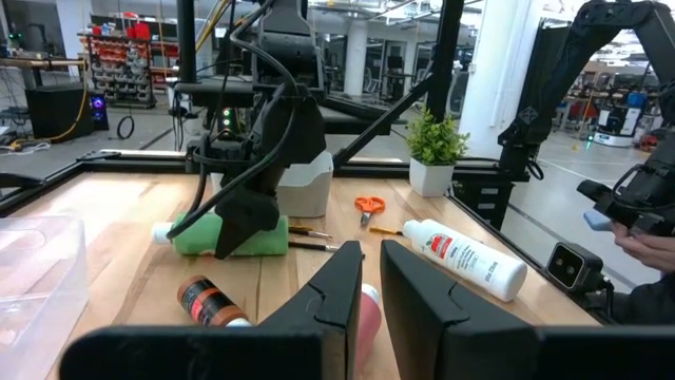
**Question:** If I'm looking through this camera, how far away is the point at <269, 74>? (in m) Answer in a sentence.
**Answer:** Relative to the camera, the point at <269, 74> sits at a depth of 0.348 metres.

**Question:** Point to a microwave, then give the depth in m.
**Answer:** I'd need a view that shows the microwave, and this one doesn't.

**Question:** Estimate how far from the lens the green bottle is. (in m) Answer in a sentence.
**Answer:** The green bottle sits 0.408 metres from the camera.

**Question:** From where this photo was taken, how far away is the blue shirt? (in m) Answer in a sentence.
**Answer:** I don't see the blue shirt anywhere in the frame.

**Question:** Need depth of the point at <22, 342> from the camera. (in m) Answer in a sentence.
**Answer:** Seen from the camera, the point at <22, 342> lies at a depth of 0.216 metres.

